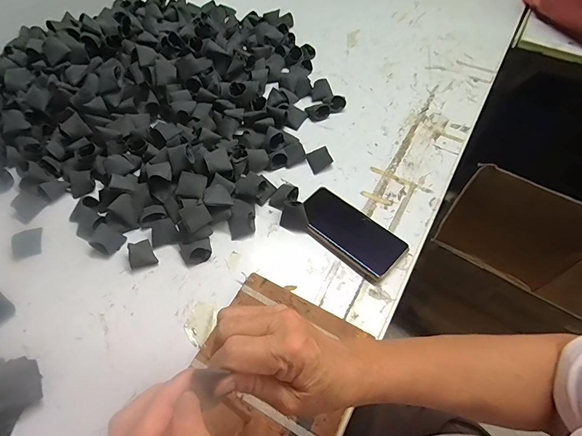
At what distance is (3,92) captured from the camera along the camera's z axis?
25.05 inches

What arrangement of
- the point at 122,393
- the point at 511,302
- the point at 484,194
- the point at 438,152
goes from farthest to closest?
the point at 484,194, the point at 511,302, the point at 438,152, the point at 122,393

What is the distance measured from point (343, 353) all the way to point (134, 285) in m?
0.340

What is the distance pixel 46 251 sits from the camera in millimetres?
519

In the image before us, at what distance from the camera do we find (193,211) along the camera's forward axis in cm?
50.1

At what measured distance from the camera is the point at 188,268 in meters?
0.511

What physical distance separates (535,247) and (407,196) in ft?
2.641

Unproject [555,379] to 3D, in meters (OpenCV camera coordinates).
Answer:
(0.204, 0.125, 0.293)

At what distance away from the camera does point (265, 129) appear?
2.074ft

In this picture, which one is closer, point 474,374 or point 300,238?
point 474,374

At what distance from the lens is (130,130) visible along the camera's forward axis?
609 mm

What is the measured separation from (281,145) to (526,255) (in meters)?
0.976

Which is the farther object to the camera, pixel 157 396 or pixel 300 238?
pixel 300 238

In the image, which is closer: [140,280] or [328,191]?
[140,280]

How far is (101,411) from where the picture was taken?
406 millimetres

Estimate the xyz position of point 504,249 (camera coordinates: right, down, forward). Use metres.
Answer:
(0.689, 0.104, 1.227)

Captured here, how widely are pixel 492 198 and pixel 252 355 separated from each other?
3.530 feet

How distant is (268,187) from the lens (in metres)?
0.571

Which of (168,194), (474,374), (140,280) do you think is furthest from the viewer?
(168,194)

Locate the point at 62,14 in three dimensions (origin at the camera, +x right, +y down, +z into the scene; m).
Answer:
(-0.500, -0.445, 0.785)

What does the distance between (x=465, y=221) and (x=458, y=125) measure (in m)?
0.648

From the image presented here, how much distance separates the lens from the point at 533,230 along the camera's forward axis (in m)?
1.106

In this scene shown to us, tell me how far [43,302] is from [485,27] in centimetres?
97.6
